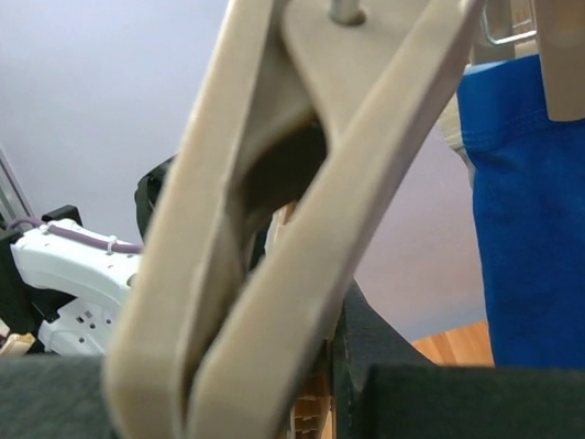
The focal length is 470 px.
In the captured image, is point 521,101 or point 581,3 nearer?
point 581,3

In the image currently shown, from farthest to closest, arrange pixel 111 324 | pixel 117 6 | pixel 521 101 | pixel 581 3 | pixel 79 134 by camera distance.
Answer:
pixel 79 134
pixel 117 6
pixel 111 324
pixel 521 101
pixel 581 3

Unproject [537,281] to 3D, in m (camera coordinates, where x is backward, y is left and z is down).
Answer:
(-0.196, -0.106, 0.027)

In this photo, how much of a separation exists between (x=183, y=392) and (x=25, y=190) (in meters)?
0.862

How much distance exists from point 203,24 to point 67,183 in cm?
33.4

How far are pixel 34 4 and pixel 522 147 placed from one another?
755 millimetres

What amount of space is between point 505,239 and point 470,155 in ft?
0.130

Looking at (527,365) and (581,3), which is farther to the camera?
(527,365)

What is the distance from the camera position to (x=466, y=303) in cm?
79.8

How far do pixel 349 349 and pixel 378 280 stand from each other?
0.729 metres

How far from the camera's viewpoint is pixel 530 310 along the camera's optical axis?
204 millimetres

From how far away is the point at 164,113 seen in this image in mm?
738

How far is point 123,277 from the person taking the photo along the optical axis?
416mm

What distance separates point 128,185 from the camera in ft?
2.553

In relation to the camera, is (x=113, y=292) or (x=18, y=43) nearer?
(x=113, y=292)

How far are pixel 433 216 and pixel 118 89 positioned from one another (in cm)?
52.9

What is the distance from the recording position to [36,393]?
0.111ft

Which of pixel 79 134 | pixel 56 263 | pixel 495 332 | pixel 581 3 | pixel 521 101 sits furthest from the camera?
pixel 79 134

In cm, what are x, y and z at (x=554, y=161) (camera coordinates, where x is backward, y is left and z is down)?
(-17.3, -10.1, -2.2)

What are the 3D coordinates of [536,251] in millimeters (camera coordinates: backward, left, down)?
(-190, -102, 13)

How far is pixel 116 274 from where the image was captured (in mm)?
422

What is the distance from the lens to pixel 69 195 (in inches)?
31.14

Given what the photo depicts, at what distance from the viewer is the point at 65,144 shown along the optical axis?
2.511 feet
